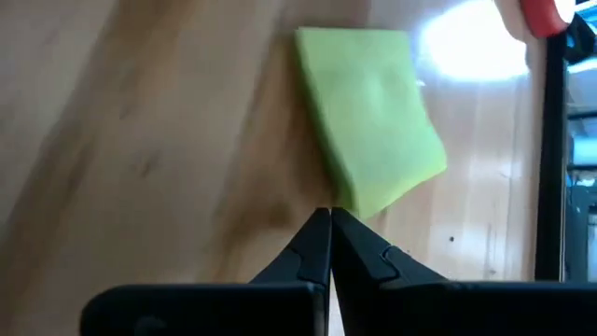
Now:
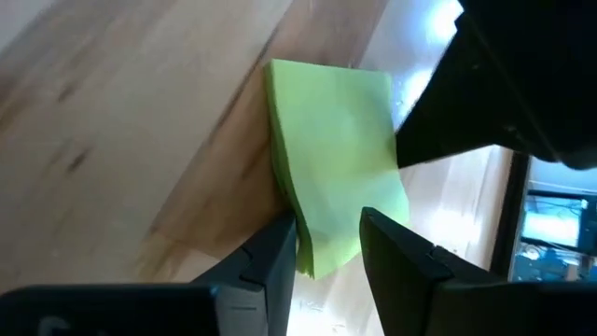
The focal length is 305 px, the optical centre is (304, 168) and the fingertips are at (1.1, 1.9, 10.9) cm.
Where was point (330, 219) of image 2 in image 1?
[367, 172]
